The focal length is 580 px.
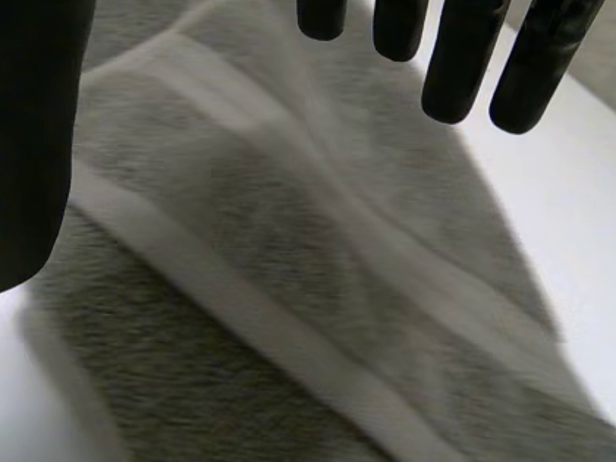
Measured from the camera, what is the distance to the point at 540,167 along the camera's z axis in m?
0.42

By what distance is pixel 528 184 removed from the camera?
0.39 metres

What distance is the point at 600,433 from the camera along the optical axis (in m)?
0.25

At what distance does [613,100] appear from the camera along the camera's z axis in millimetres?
617

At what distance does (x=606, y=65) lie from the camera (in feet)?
2.01

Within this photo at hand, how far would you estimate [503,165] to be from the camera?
39.1cm

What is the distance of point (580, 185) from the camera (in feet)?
1.41
